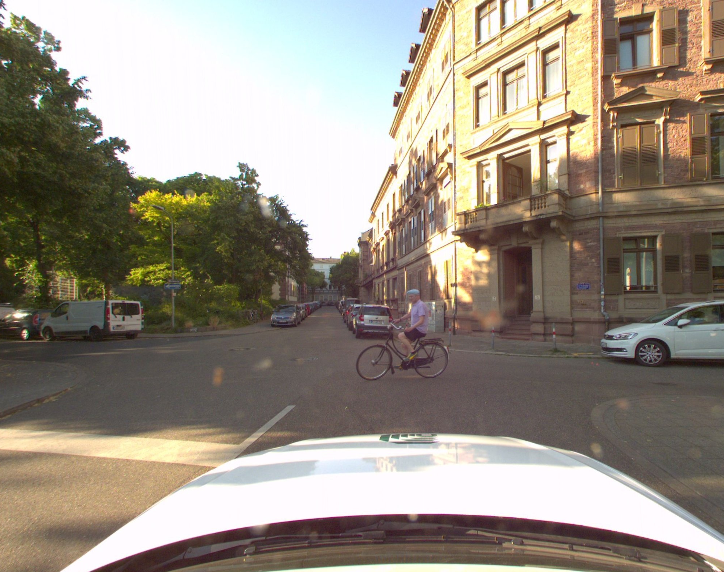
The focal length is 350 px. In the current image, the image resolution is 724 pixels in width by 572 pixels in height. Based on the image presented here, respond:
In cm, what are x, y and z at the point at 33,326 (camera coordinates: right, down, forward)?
(-1658, 212, 2014)

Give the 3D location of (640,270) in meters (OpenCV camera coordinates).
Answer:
(9.91, -0.54, 11.40)

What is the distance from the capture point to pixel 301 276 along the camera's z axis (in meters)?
36.9

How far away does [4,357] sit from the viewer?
43.2 feet

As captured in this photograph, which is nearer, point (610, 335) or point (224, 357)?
point (610, 335)

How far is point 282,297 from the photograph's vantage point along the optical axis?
58.6 meters

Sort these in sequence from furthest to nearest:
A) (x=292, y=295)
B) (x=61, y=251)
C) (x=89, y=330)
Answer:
(x=292, y=295), (x=61, y=251), (x=89, y=330)

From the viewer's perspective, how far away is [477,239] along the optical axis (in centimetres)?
1575

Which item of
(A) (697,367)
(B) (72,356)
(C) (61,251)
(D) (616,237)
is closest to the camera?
(A) (697,367)

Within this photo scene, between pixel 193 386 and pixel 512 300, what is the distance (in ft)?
43.2

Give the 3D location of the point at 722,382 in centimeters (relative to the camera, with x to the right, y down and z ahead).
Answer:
(676, 179, 577)

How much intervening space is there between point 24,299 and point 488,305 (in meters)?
34.7

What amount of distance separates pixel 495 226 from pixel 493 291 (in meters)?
2.91

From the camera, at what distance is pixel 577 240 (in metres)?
12.3

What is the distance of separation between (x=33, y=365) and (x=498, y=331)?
50.7 ft

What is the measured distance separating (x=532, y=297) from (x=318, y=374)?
32.4ft

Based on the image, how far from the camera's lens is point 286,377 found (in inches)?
287

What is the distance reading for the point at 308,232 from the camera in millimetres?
35297

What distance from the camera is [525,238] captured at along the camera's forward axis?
13.9 m

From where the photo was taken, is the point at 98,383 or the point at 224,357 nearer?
the point at 98,383

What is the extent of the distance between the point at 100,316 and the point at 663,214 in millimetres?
23894

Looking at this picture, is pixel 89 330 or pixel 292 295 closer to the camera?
pixel 89 330

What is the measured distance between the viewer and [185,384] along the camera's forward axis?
23.3 ft
